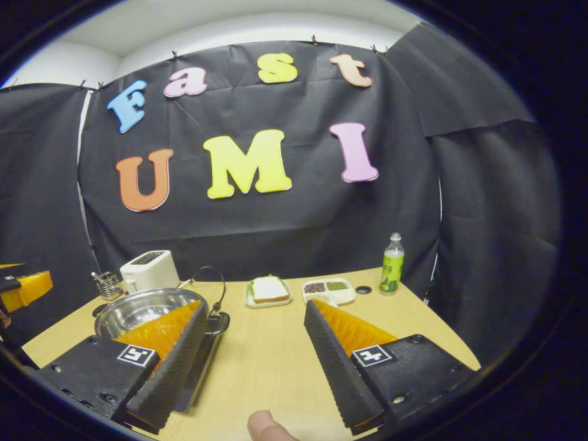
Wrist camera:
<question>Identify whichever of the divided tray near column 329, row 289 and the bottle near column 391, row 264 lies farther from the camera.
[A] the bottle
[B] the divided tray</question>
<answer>B</answer>
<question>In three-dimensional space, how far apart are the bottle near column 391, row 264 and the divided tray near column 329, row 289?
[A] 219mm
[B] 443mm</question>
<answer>A</answer>
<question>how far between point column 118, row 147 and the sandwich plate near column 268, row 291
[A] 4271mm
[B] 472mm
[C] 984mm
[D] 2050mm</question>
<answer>C</answer>
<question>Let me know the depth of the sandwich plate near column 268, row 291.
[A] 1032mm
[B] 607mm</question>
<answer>B</answer>
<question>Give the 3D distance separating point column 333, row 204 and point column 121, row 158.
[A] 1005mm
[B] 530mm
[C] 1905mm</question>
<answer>A</answer>
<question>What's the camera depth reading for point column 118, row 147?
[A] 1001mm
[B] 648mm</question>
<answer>B</answer>
